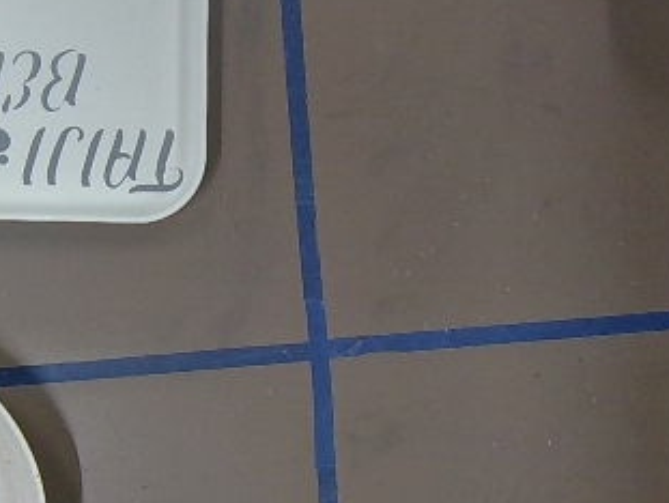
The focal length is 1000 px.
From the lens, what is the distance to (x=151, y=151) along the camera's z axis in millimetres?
506

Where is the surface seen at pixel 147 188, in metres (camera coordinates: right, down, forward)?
(-0.095, -0.032, 0.506)

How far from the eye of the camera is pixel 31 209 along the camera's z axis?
50.1 cm

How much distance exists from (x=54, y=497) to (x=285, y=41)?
0.262 m

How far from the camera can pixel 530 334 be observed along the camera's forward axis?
523 millimetres

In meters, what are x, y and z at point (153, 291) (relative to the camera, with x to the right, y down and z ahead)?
(-0.092, 0.020, 0.508)

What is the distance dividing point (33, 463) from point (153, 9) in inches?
9.16

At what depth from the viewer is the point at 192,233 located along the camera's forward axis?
0.510m

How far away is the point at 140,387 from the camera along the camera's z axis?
50.8cm

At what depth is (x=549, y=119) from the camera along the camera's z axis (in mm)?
524

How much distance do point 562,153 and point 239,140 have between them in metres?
0.165

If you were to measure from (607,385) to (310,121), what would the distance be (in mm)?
207

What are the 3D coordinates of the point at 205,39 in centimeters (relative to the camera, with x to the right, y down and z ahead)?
(-6.4, -10.5, 50.5)

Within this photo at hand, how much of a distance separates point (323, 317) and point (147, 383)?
0.097 m

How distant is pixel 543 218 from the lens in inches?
20.63

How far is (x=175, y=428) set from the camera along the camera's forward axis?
0.509 metres

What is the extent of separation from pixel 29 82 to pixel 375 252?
0.194 metres

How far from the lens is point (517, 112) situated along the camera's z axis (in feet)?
1.715
